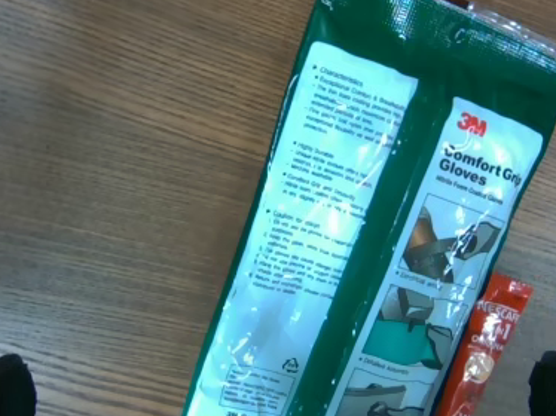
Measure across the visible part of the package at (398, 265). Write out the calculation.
Actual size ≈ 12.6 cm
Edge pixels: (251, 210), (478, 295)
Size in the image = √((478 - 251)² + (295 - 210)²) = 242 px
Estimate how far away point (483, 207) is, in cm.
23.8
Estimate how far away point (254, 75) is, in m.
0.228
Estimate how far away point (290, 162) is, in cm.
22.4
